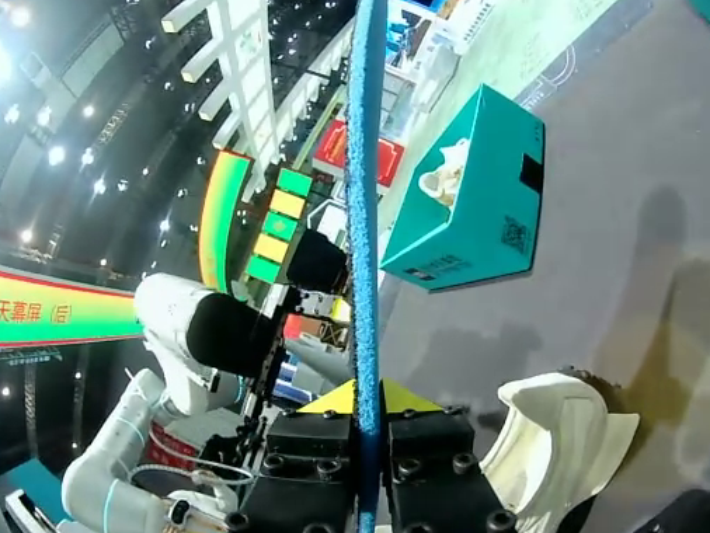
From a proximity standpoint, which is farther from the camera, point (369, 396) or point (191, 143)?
point (191, 143)

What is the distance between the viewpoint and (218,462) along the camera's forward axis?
1662mm

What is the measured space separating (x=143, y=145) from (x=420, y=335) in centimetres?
690.6

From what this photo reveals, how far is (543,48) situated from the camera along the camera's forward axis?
70.31 inches

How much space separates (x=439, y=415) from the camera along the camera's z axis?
0.08m

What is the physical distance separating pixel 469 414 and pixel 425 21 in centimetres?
714.4

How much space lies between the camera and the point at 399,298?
0.95 meters

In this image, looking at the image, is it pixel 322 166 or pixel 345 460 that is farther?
pixel 322 166

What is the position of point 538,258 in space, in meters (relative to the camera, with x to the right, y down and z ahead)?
(0.249, -0.012, 0.351)

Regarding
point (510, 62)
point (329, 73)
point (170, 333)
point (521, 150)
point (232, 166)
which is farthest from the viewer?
point (329, 73)

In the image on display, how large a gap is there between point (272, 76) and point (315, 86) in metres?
1.44

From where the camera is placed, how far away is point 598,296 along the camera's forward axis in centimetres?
22.6

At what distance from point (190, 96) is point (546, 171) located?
24.677ft

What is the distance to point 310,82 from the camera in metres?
7.84

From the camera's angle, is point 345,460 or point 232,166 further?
point 232,166

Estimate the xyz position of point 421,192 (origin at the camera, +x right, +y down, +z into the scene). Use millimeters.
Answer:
(173, -194, 749)

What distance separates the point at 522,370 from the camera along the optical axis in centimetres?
29.9

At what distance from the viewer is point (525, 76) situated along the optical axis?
2075mm

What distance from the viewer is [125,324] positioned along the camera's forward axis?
5572 mm

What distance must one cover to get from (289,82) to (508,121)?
30.127ft

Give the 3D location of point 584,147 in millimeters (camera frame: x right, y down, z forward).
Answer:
(316, -169, 298)

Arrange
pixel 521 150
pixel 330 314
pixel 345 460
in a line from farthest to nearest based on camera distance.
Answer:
pixel 521 150
pixel 330 314
pixel 345 460

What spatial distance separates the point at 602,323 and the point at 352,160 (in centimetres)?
28.5
